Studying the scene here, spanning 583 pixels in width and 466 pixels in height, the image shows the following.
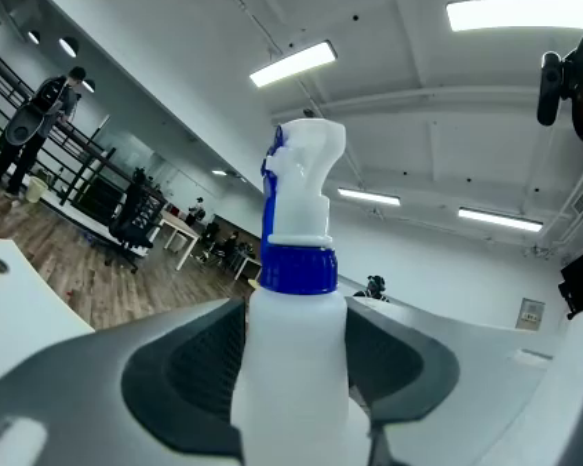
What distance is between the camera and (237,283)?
484.0 centimetres

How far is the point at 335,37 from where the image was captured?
1618mm

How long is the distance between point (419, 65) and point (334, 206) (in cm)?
370.7

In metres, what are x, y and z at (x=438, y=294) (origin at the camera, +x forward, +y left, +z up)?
(3.090, -2.463, -1.109)

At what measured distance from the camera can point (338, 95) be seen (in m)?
2.377

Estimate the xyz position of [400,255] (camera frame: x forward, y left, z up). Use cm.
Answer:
(370.5, -204.7, -47.4)

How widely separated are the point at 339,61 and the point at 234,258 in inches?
197.16

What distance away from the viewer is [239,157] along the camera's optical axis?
334.8 centimetres

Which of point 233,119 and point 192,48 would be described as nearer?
point 192,48

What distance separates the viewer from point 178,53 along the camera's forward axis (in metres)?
2.023

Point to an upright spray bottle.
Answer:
(297, 265)

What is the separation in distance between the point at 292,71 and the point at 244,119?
5.830 ft

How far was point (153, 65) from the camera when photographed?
1.919 metres

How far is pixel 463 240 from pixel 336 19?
3.848m

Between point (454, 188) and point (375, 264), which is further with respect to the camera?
point (375, 264)

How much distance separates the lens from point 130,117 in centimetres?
436.4

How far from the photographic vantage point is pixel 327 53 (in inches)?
50.87

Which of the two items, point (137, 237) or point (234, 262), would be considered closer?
point (137, 237)
